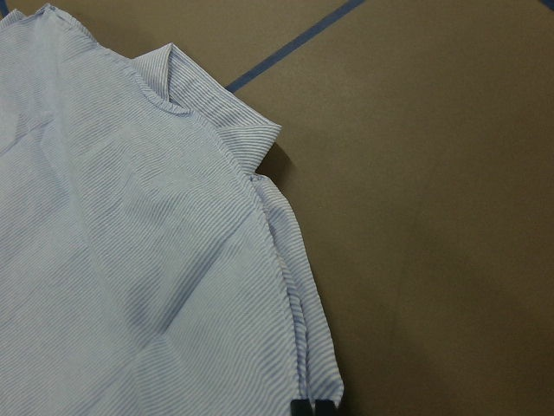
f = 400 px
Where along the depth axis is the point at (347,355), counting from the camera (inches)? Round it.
10 in
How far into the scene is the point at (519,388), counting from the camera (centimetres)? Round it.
22 cm
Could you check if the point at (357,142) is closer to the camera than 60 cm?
Yep
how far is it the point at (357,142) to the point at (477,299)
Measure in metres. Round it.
0.13 m
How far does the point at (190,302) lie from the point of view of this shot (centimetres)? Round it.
26 cm
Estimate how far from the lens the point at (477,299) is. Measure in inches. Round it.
10 in
